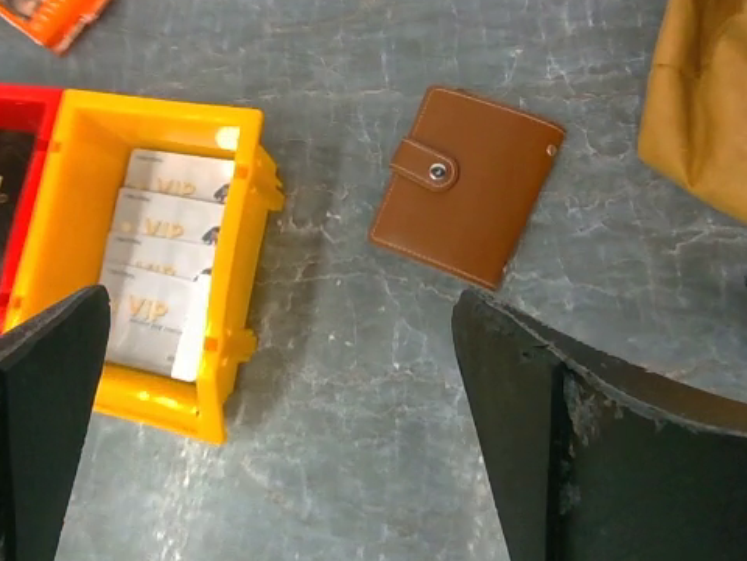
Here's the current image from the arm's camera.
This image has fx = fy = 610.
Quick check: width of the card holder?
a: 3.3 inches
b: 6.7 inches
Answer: a
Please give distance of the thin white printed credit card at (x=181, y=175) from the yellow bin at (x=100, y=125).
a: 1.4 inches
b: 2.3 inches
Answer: b
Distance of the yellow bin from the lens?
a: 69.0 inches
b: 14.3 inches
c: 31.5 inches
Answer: b
